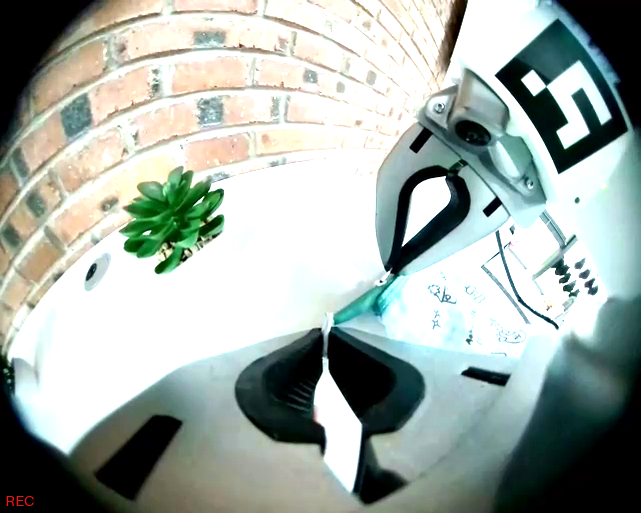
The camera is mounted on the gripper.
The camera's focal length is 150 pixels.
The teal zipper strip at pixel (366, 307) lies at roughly 11.6 cm from the camera.
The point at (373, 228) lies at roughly 20.0 cm from the camera.
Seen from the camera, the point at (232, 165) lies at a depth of 21.8 cm.
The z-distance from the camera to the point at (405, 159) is 8.3 cm.
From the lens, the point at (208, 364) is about 8.6 cm away.
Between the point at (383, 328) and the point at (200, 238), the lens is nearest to the point at (200, 238).
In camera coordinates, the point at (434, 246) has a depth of 9.8 cm.
